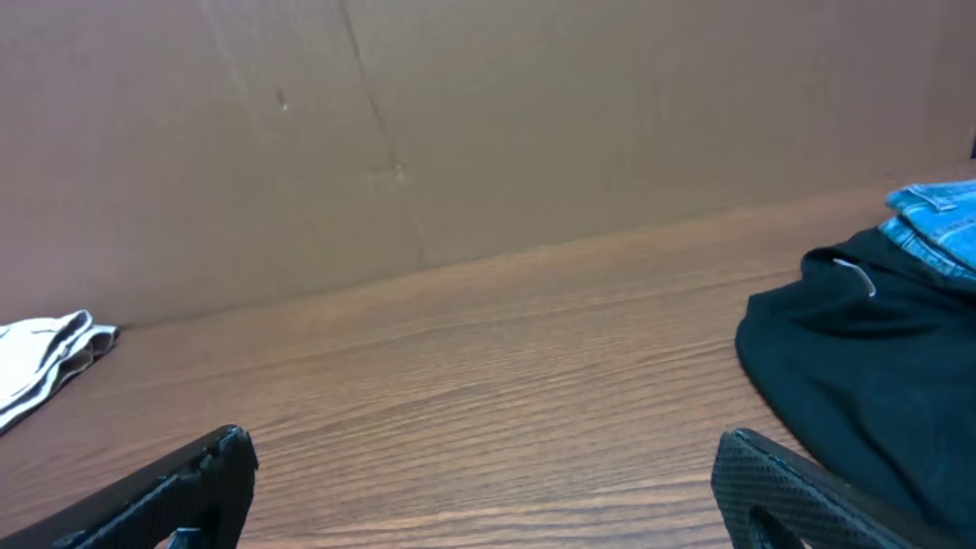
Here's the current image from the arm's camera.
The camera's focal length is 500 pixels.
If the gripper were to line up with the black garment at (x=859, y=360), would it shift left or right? right
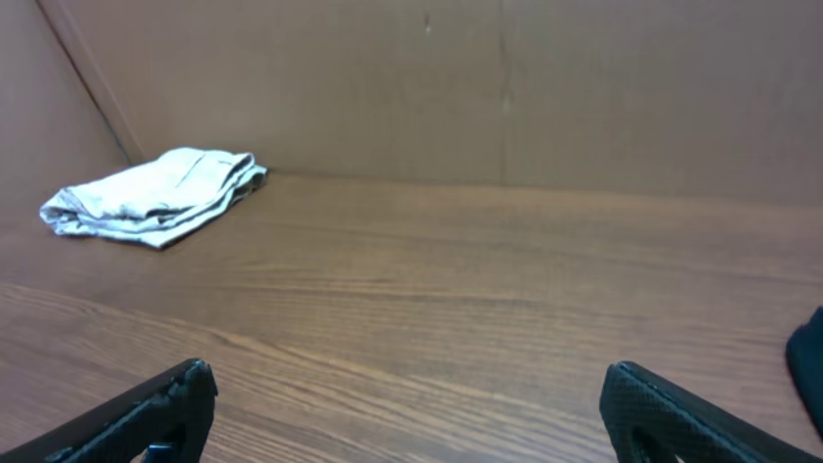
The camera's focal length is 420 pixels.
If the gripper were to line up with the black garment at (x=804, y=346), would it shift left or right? right
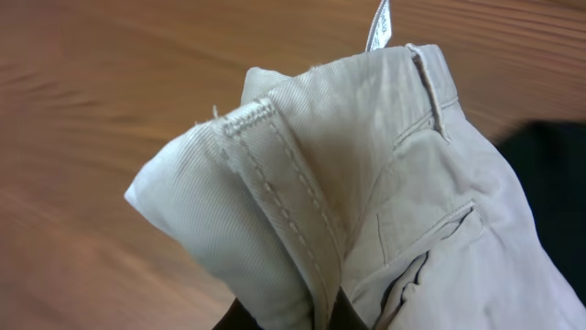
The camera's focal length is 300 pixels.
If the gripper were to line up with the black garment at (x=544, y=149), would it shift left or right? right
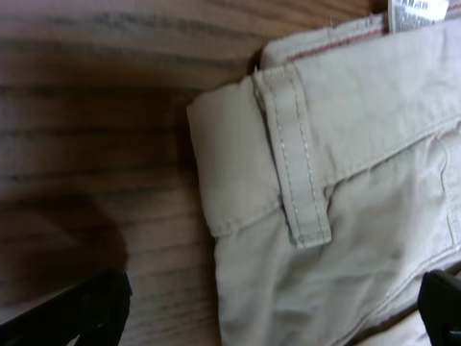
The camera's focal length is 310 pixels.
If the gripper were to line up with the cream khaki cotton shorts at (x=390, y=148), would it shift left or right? right
